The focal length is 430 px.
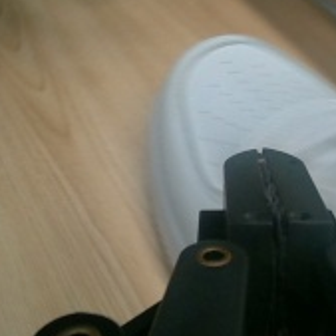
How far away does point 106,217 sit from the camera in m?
0.219

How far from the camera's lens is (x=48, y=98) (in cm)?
26.2

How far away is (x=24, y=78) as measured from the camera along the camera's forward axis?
271 millimetres

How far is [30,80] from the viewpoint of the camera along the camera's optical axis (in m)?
0.270

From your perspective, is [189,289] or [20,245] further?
[20,245]

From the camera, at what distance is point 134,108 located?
0.840ft

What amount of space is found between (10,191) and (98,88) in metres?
0.079

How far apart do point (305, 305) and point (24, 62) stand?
9.77 inches

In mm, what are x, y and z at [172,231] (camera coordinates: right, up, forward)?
(2, -29, 199)

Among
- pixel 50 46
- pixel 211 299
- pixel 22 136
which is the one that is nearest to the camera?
pixel 211 299

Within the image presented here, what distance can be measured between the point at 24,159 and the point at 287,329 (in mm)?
193

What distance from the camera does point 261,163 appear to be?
0.369ft

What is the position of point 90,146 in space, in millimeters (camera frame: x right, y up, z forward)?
(-41, 12, 243)

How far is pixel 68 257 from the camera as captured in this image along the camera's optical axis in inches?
8.23

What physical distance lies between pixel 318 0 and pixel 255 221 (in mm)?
273

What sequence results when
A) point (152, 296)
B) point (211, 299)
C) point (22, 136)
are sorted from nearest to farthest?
point (211, 299), point (152, 296), point (22, 136)

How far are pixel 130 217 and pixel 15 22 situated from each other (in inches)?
6.57

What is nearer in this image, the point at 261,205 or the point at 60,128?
the point at 261,205

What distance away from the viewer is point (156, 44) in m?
0.284

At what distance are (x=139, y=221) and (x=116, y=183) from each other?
1.00 inches

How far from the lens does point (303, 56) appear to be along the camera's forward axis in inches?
10.84

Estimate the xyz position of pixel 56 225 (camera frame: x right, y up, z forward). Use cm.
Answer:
(-5.3, -2.8, 21.8)

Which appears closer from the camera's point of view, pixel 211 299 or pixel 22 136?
pixel 211 299
